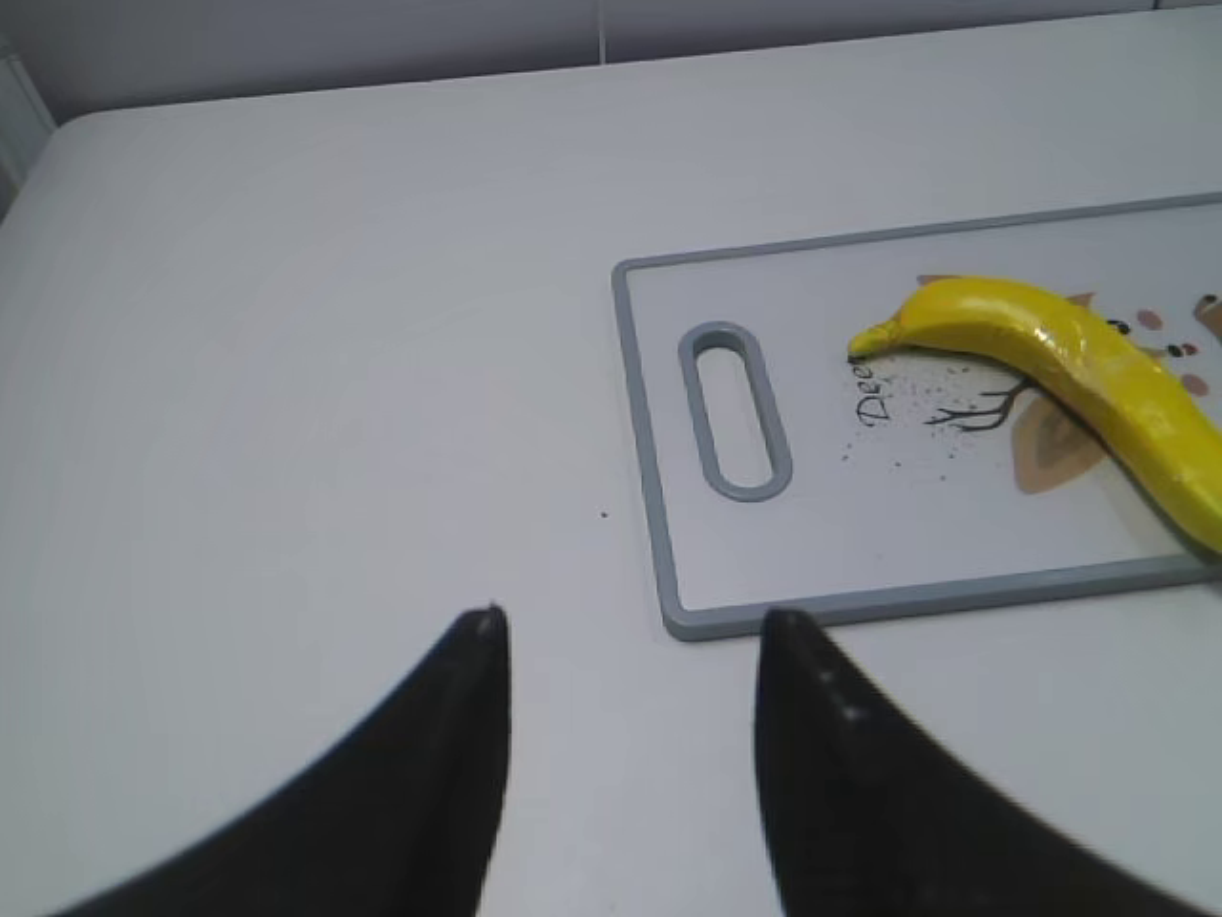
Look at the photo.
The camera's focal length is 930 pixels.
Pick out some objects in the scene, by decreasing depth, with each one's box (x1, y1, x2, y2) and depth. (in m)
- white cutting board: [615, 199, 1222, 638], 0.408 m
- yellow banana: [848, 277, 1222, 552], 0.390 m

